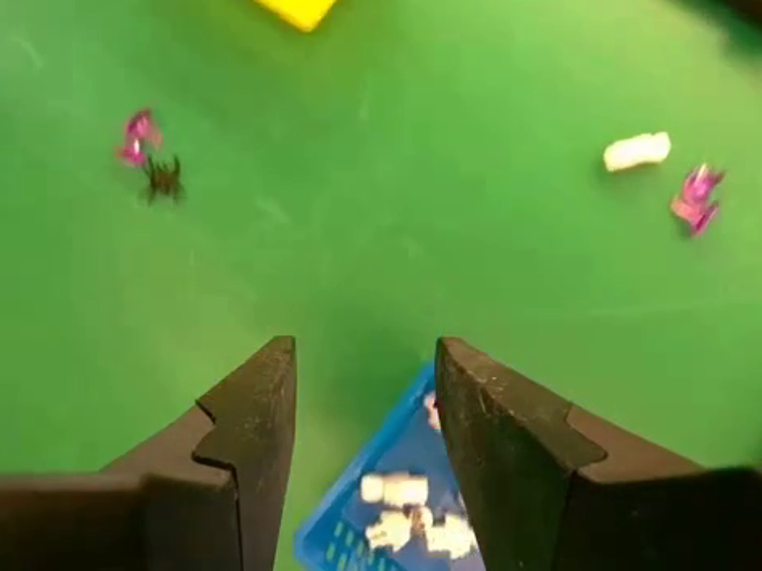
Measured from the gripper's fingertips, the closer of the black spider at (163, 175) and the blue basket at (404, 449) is the blue basket.
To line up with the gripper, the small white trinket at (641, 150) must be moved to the left in this image.
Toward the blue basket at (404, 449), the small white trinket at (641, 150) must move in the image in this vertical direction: down.
